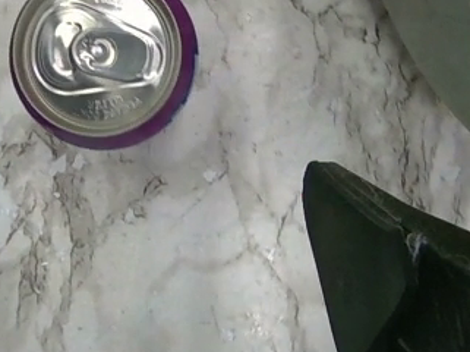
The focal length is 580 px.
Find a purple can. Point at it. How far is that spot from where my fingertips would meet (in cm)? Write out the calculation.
Where the fingertips would meet: pixel (135, 173), depth ≈ 14.9 cm
Purple can: pixel (103, 41), depth ≈ 18.3 cm
Forward = object depth - fingertip depth = 18.3 - 14.9 = 3.4 cm
Right of the fingertips ≈ -1.2 cm
Down from the fingertips ≈ -3.7 cm
Total distance = sqrt(forward^2 + right^2 + down^2) = sqrt(3.4^2 + (-1.2)^2 + (-3.7)^2) = 5.2 cm
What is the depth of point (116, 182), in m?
0.30
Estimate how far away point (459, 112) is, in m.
0.25
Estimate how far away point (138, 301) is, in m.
0.30
